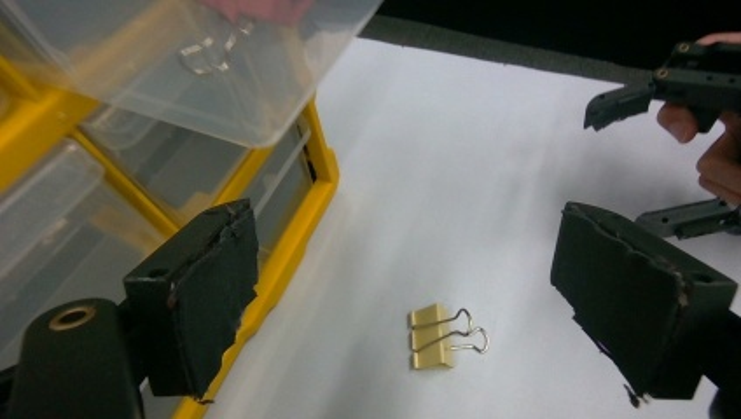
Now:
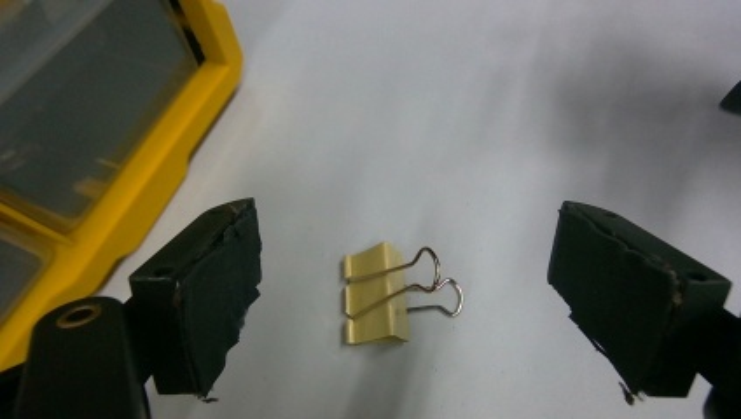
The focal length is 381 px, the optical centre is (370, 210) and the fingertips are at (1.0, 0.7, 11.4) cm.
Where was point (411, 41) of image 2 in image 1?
[451, 156]
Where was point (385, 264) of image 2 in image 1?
[438, 317]
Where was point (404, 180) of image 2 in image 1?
[449, 260]
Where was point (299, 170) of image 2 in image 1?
[377, 252]
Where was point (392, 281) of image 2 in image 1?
[442, 329]
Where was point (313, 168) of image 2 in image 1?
[387, 251]
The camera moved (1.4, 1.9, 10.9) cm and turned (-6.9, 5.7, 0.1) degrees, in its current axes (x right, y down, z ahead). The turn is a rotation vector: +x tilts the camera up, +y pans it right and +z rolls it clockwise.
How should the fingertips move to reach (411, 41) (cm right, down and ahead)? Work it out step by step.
Match in image 1: (451, 156)
Lens distortion: small
Without the rotation = (451, 156) rotated by (6.9, -5.7, -0.1) degrees = (413, 109)
Parallax in y = 109 - 41 = 68 px
Pixels from centre = 109 - 210 = -101 px
Depth = (focal length * move down - pixels from centre * move ahead) / parallax = (381 * 1.9 - (-101) * 10.9) / 68 = (723.9 - (-1100.9)) / 68 = 1824.8 / 68 = 26.8 cm
Right of the camera = (x - centre x) * depth / focal length = (411 - 370) * 26.8 / 381 = 2.9 cm
Down from the camera = (y - centre y) * depth / focal length = (41 - 210) * 26.8 / 381 = -11.9 cm
From the fingertips = (right, down, depth) - fingertips = (2.9, -11.9, 26.8) - (1.0, 0.7, 11.4) = (1.9, -12.6, 15.4) cm
Between the fingers? no
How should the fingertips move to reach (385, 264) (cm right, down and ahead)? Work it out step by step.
Match in image 1: (438, 317)
Lens distortion: small
Without the rotation = (438, 317) rotated by (6.9, -5.7, -0.1) degrees = (398, 268)
Parallax in x = 398 - 385 = 13 px
Pixels from centre = 398 - 370 = 28 px
Depth = (focal length * move right - pixels from centre * move ahead) / parallax = (381 * 1.4 - 28 * 10.9) / 13 = (533.4 - 305.2) / 13 = 228.2 / 13 = 17.6 cm
Right of the camera = (x - centre x) * depth / focal length = (385 - 370) * 17.6 / 381 = 0.7 cm
Down from the camera = (y - centre y) * depth / focal length = (264 - 210) * 17.6 / 381 = 2.5 cm
From the fingertips = (right, down, depth) - fingertips = (0.7, 2.5, 17.6) - (1.0, 0.7, 11.4) = (-0.3, 1.8, 6.2) cm
Between the fingers? no
